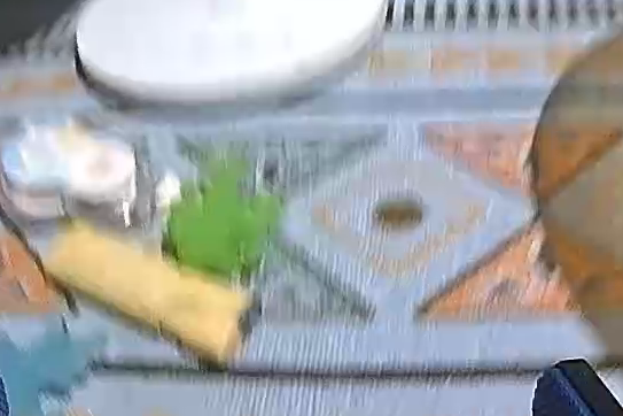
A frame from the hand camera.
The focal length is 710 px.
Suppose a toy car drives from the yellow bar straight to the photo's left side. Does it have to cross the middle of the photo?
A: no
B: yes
A: no
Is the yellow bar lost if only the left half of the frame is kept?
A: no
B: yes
A: no
